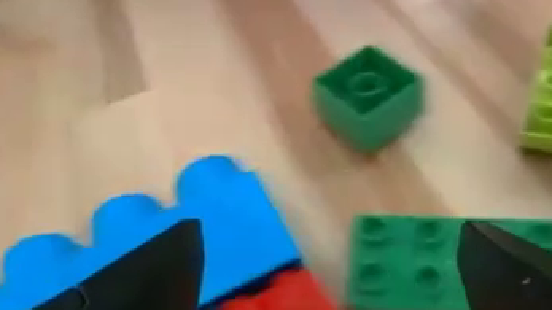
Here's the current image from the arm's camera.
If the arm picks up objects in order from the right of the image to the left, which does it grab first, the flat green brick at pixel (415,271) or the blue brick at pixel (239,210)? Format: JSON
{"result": "the flat green brick"}
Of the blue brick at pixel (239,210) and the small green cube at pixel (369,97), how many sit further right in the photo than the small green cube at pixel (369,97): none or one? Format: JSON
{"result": "none"}
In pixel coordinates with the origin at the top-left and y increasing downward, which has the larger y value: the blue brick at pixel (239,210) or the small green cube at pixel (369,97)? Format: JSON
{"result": "the blue brick"}
